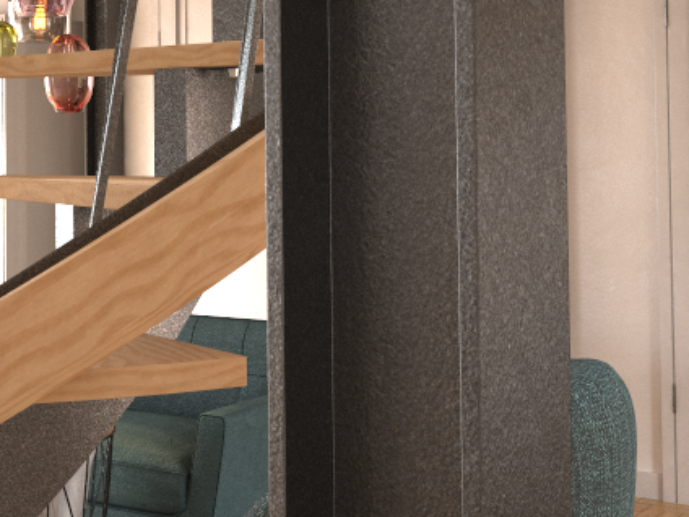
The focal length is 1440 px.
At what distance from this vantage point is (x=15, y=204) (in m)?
6.74

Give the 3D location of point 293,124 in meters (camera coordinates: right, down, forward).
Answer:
(-0.03, -0.08, 0.87)

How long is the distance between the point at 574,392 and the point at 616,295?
3.21 metres

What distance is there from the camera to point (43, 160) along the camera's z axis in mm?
6893

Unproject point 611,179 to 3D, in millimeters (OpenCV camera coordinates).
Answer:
(1048, -317, 5808)

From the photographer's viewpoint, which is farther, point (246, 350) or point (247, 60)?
point (246, 350)

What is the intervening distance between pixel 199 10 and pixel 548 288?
6.02 meters

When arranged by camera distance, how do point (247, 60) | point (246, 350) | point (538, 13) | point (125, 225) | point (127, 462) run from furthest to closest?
point (246, 350), point (127, 462), point (247, 60), point (125, 225), point (538, 13)

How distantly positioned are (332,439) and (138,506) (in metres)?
3.71

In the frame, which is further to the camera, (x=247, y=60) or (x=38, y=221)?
(x=38, y=221)

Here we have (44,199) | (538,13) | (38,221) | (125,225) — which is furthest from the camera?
(38,221)

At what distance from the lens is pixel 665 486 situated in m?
5.78

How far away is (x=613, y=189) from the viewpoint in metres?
5.81

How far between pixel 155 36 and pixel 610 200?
92.8 inches

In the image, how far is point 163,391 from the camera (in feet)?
6.24

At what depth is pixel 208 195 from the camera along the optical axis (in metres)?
1.89

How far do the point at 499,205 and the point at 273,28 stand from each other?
0.17 meters

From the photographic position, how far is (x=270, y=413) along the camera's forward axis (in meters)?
0.88

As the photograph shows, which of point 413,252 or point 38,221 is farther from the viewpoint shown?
point 38,221

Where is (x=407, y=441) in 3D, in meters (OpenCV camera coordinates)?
(0.04, 0.11, 0.90)

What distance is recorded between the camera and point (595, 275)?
588 centimetres

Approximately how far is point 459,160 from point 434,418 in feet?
0.56

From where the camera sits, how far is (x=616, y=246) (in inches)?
229
